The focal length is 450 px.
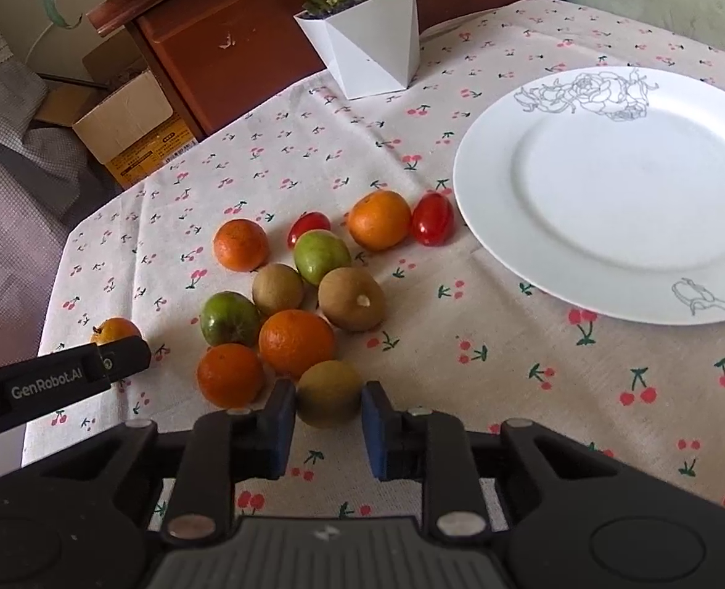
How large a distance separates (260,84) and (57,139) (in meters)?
0.287

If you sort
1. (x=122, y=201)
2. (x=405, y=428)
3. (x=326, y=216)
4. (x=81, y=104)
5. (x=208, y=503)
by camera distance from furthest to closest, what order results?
(x=81, y=104) → (x=122, y=201) → (x=326, y=216) → (x=405, y=428) → (x=208, y=503)

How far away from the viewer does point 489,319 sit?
191mm

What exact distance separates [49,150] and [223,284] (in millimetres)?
383

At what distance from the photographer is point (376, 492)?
160 mm

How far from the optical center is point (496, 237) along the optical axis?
20.0 cm

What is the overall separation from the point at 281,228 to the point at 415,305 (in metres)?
0.114

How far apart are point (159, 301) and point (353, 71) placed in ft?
0.787

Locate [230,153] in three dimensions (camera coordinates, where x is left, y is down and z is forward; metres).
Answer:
(0.117, -0.126, 0.387)

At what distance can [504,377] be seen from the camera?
17.4 centimetres

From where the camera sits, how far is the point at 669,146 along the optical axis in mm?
210

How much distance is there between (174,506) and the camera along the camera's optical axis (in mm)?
59

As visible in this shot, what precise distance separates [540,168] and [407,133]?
109 mm

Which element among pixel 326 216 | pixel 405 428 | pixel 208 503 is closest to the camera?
pixel 208 503

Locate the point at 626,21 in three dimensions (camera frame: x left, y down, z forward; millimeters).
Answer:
(-253, -249, 321)

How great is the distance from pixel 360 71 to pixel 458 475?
351mm

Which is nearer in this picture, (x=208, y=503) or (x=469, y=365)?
(x=208, y=503)

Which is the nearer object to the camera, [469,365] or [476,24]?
[469,365]

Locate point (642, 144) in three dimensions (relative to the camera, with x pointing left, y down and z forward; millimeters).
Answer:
(-162, -84, 218)

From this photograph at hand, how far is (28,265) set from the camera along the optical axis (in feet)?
1.491

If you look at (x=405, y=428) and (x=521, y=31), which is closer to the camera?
(x=405, y=428)

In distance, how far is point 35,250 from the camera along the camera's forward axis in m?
0.452

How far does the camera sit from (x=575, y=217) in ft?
0.670
